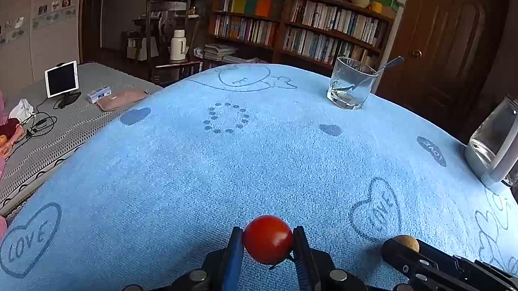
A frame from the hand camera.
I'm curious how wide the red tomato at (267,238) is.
About 2.5 centimetres
